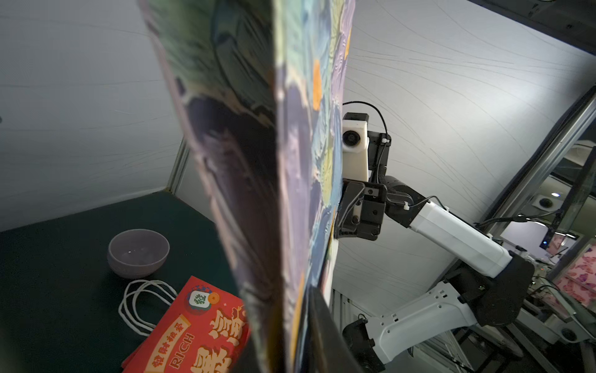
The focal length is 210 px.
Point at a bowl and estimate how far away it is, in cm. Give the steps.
Pixel: (137, 247)
Edges: (138, 228), (138, 278)
Size in the image = 278 - 228 = 50 px
Physical size ≈ 11.4 cm
Distance = focal length * physical size / size in the image = 210 * 11.4 / 50 = 47.9 cm
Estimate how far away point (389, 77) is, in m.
0.643
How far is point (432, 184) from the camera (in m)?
0.659
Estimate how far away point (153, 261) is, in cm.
49.0
